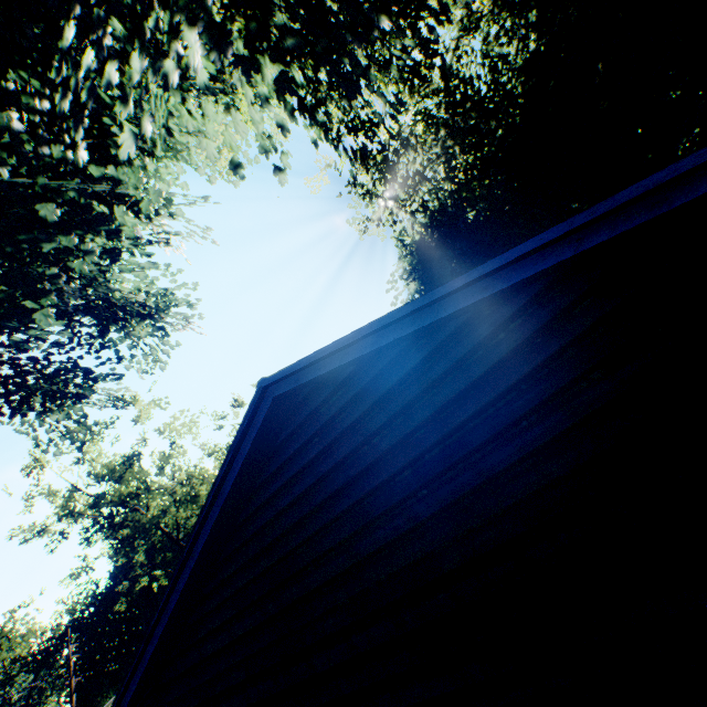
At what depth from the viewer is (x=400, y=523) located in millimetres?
3340

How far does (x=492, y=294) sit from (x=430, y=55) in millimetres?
7988

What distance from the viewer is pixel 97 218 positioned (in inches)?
529

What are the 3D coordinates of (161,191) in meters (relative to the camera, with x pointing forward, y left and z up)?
(15.21, 8.25, 6.96)

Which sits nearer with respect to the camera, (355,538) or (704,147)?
(704,147)

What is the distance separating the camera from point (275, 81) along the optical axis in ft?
15.6

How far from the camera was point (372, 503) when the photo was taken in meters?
3.55

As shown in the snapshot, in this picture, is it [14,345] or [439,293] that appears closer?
[439,293]

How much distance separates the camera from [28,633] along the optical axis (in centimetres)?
4406

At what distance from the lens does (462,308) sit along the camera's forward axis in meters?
2.68

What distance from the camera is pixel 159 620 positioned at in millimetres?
4832

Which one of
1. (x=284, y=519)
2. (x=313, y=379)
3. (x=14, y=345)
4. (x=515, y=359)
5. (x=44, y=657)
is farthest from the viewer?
(x=44, y=657)

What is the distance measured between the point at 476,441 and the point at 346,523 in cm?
170

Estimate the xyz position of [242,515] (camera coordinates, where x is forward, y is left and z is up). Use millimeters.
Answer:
(4820, 1514, -2207)

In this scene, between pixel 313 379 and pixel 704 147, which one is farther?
pixel 313 379

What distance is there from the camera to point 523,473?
2.74 meters

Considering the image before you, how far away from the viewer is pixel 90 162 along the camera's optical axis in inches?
683

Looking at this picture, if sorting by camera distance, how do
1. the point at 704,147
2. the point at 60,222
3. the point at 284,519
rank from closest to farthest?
the point at 704,147 < the point at 284,519 < the point at 60,222

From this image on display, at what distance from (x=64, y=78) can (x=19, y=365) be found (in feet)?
48.7

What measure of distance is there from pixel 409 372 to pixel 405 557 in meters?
1.71

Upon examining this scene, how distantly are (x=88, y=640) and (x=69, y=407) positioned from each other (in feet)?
178

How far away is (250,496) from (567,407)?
3978mm

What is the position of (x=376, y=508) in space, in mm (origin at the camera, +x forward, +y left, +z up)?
(3523, -226, -1547)
